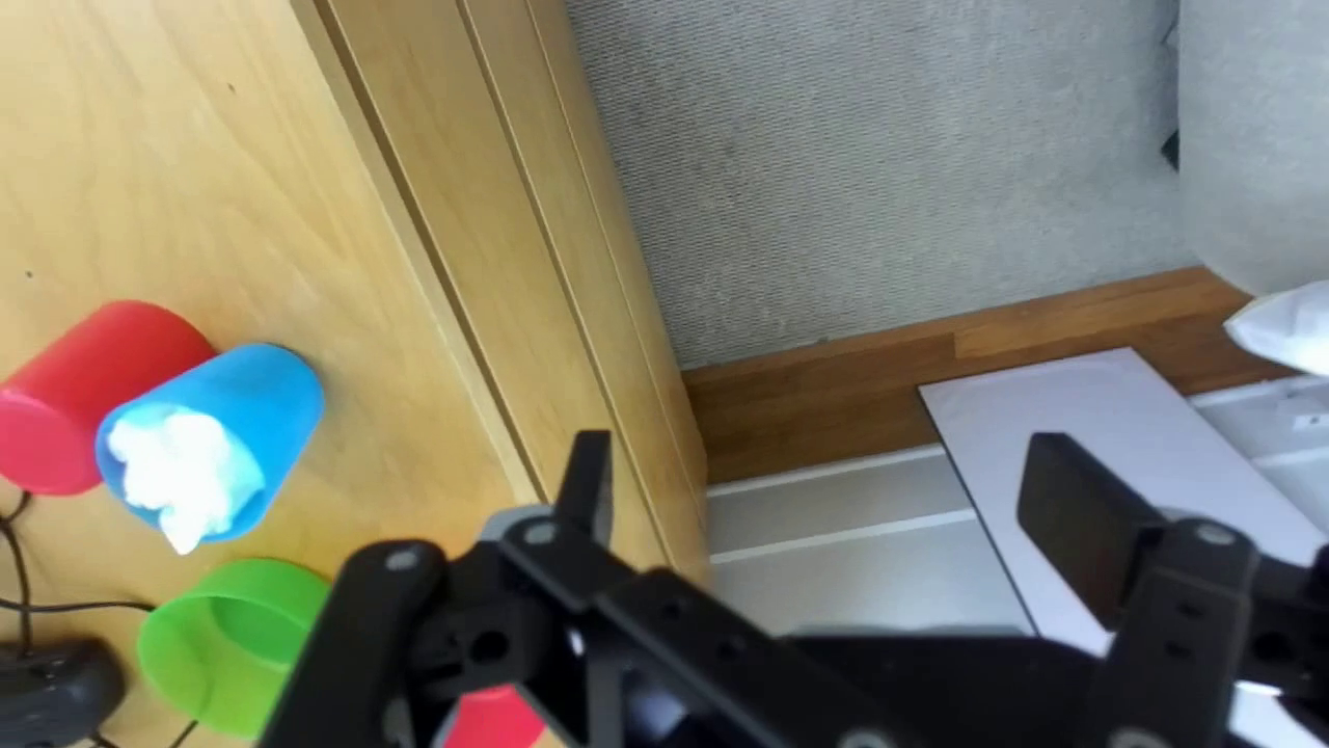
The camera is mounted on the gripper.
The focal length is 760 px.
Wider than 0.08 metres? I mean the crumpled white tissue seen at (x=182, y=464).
no
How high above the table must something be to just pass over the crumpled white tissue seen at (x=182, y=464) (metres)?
approximately 0.095 metres
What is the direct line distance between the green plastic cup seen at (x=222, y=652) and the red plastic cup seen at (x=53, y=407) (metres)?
approximately 0.240 metres
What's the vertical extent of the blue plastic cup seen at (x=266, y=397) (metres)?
approximately 0.079 metres
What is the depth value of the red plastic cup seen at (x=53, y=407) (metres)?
approximately 0.333 metres
